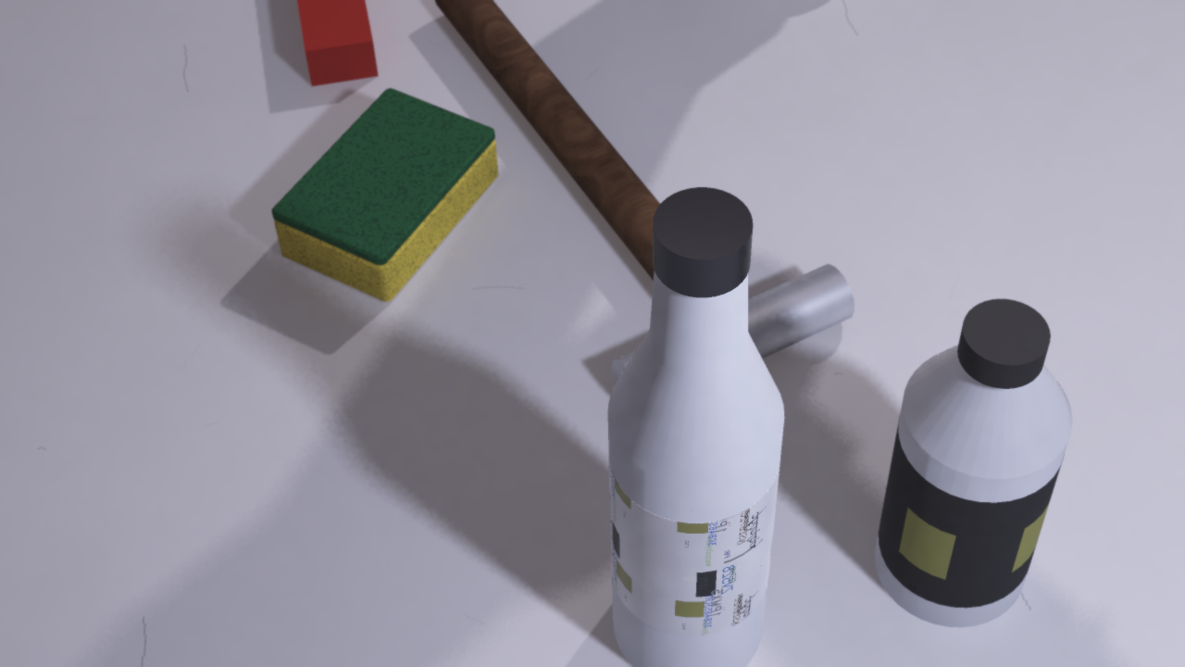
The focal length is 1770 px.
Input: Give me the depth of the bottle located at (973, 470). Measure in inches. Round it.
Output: 25 inches
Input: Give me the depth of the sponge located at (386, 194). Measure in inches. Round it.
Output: 32 inches
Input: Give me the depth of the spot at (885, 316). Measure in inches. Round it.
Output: 32 inches
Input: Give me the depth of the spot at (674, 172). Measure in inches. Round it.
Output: 34 inches
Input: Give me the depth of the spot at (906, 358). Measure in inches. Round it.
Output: 31 inches
